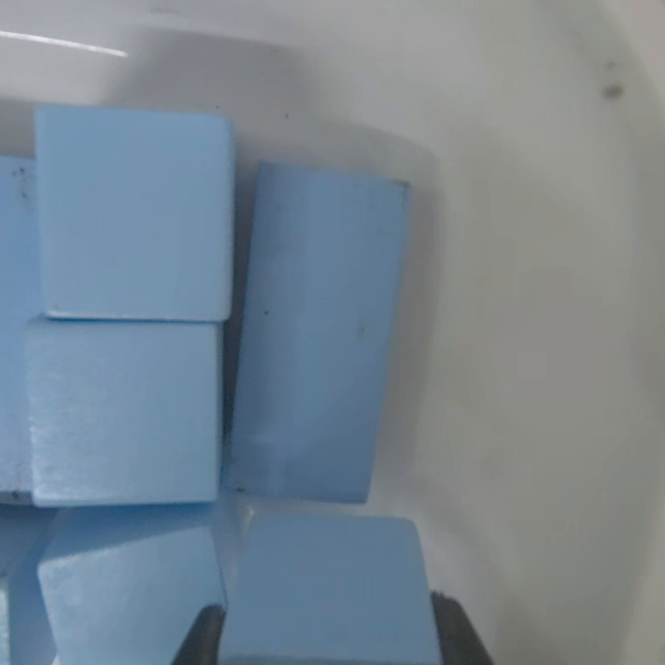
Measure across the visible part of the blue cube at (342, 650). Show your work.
Actual size ≈ 2.8 cm
Endpoints: (219, 650), (439, 650)
Size in the image = 439 - 219 = 220 px
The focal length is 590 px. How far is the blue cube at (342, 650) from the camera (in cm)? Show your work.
Distance = focal length × actual size / size in the image = 590 × 2.8 / 220 = 7.5 cm
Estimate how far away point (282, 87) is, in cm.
11.7
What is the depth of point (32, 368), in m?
0.096
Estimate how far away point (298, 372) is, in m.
0.112
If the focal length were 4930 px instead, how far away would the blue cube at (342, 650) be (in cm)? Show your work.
Distance = focal length × actual size / size in the image = 4930 × 2.8 / 220 = 62.7 cm
